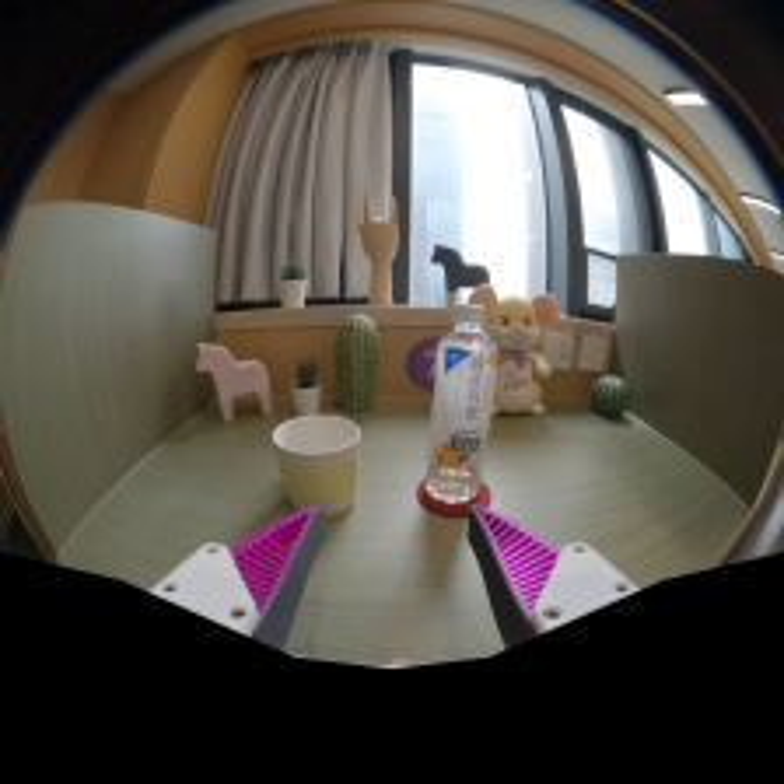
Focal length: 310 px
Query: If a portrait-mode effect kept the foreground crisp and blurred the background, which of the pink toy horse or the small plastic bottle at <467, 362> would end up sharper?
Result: the small plastic bottle
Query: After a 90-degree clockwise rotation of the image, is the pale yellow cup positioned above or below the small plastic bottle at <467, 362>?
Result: above
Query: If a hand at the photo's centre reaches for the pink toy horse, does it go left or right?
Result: left
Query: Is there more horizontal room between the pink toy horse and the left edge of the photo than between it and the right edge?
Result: no
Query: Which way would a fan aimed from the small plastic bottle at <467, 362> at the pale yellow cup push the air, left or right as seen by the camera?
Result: left
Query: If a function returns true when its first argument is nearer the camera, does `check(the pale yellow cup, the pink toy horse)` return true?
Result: yes
